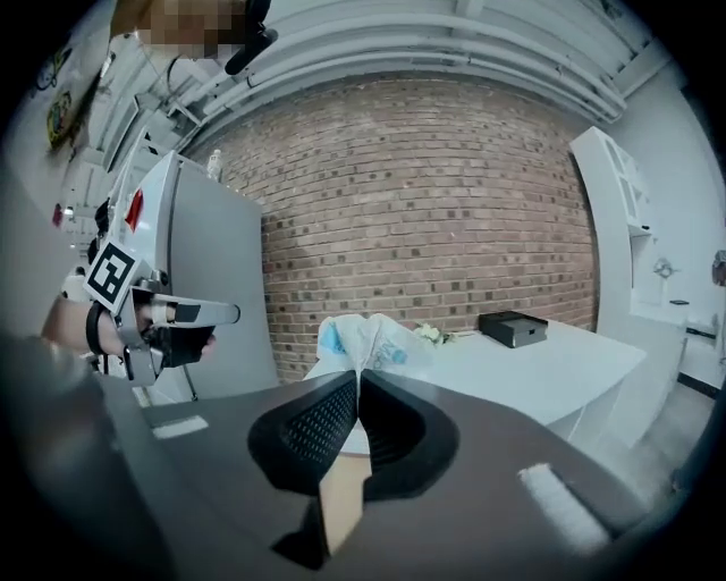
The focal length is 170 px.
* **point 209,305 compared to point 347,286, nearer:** Point 209,305
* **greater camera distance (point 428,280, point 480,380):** Point 428,280
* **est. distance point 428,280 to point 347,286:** 39.7 centimeters
